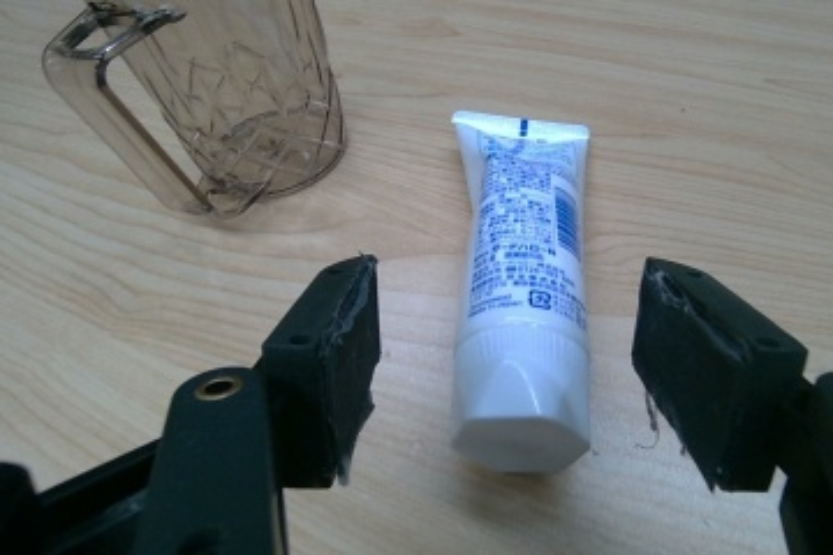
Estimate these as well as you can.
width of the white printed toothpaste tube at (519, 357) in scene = 3 cm.
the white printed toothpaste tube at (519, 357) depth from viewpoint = 13 cm.
